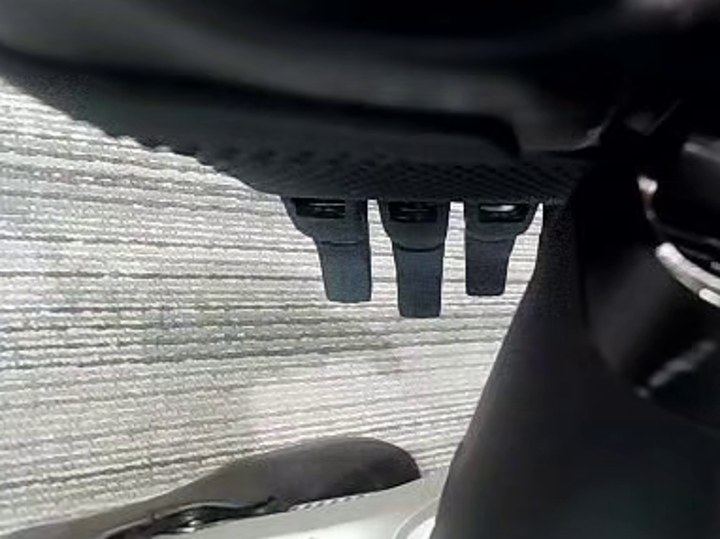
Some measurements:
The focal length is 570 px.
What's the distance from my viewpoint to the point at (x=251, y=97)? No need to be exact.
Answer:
6 cm
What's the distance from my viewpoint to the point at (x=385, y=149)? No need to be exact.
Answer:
7 cm
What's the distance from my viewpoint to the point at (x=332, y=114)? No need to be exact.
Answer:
6 cm
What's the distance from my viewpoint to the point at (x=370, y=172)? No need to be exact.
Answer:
8 cm
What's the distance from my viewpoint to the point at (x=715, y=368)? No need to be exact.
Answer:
4 cm
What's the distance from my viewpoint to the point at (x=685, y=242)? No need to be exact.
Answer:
6 cm
